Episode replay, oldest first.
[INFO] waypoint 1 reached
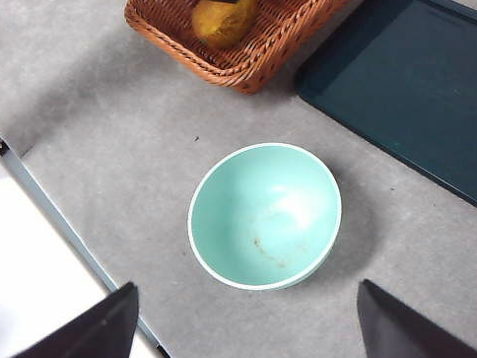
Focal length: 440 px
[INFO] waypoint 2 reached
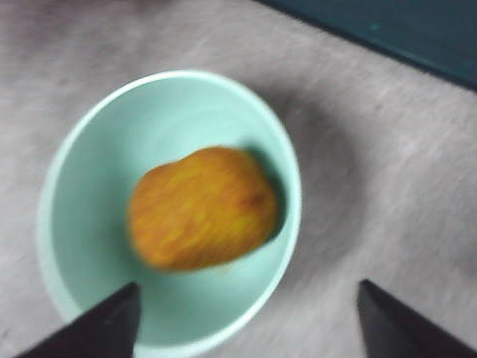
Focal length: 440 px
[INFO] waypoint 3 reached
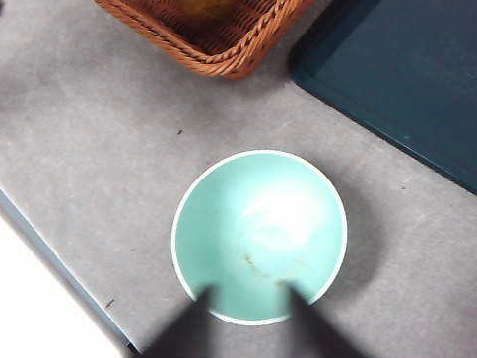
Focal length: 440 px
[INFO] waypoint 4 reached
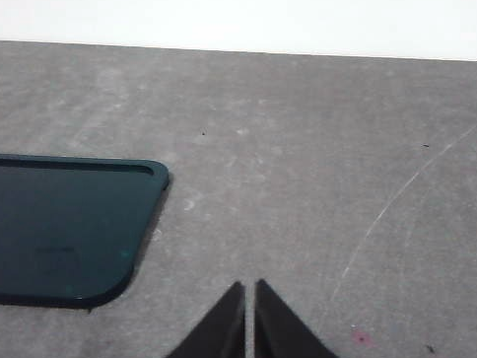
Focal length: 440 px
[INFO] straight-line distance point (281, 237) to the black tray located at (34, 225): 17.9 cm
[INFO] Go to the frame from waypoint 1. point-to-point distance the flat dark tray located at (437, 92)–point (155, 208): 28.0 cm
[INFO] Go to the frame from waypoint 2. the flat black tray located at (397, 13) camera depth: 22.6 cm
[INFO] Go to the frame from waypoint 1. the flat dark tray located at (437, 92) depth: 39.3 cm
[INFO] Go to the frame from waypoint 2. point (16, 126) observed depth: 29.7 cm
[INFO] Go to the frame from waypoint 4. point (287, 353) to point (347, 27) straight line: 64.5 cm
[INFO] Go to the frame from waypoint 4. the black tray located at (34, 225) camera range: 32.4 cm
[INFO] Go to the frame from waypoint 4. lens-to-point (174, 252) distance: 30.5 cm
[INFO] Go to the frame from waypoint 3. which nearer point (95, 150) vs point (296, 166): point (296, 166)
